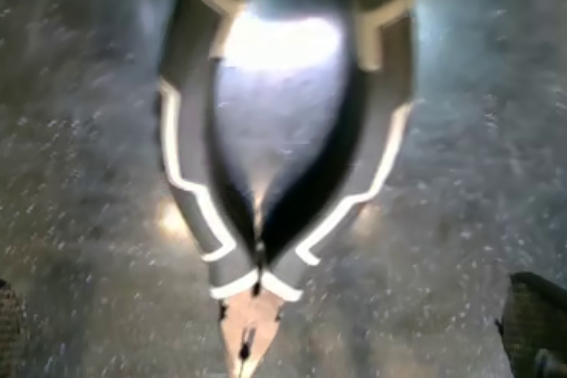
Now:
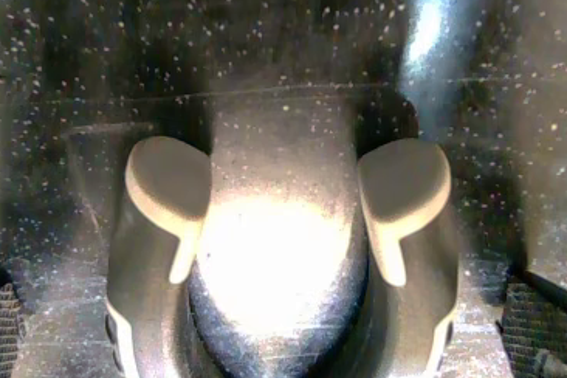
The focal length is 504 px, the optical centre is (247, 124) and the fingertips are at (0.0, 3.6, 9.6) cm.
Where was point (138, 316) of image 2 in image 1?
[184, 89]
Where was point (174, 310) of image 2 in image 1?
[206, 95]
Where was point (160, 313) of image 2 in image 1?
[200, 87]
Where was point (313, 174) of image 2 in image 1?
out of view
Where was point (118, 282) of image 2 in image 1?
[171, 60]
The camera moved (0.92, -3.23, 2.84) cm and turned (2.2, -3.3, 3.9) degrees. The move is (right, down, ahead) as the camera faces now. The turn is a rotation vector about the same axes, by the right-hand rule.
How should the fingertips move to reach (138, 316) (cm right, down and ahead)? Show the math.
Same point in image 1: (184, 89)
Lens distortion: small
Corrected for the turn = (184, 89) rotated by (-2.2, 3.3, -3.9) degrees = (212, 112)
Shift in y = 112 - 316 = -204 px
Pixels from centre = 112 - 124 = -12 px
Depth = (focal length * move down - pixels from centre * move ahead) / shift = (504 * (-3.23) - (-12) * 2.84) / (-204) = (-1627.92 - (-34.08)) / (-204) = -1593.84 / (-204) = 7.8 cm
Right of the camera = (x - centre x) * depth / focal length = (138 - 247) * 7.8 / 504 = -1.7 cm
Down from the camera = (y - centre y) * depth / focal length = (316 - 124) * 7.8 / 504 = 3.0 cm
From the fingertips = (right, down, depth) - fingertips = (-1.7, 3.0, 7.8) - (0.0, 3.6, 9.6) = (-1.7, -0.6, -1.8) cm
Would closing now pinch that exact spot? maybe
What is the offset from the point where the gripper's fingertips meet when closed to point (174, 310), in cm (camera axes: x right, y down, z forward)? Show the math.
Same point in image 1: (206, 95)
Lens distortion: small
Corrected for the turn = (206, 95) rotated by (-2.2, 3.3, -3.9) degrees = (234, 116)
Shift in y = 116 - 310 = -194 px
Pixels from centre = 116 - 124 = -8 px
Depth = (focal length * move down - pixels from centre * move ahead) / shift = (504 * (-3.23) - (-8) * 2.84) / (-194) = (-1627.92 - (-22.72)) / (-194) = -1605.2 / (-194) = 8.3 cm
Right of the camera = (x - centre x) * depth / focal length = (174 - 247) * 8.3 / 504 = -1.2 cm
Down from the camera = (y - centre y) * depth / focal length = (310 - 124) * 8.3 / 504 = 3.1 cm
From the fingertips = (right, down, depth) - fingertips = (-1.2, 3.1, 8.3) - (0.0, 3.6, 9.6) = (-1.2, -0.5, -1.3) cm
Would closing now pinch that exact spot? maybe
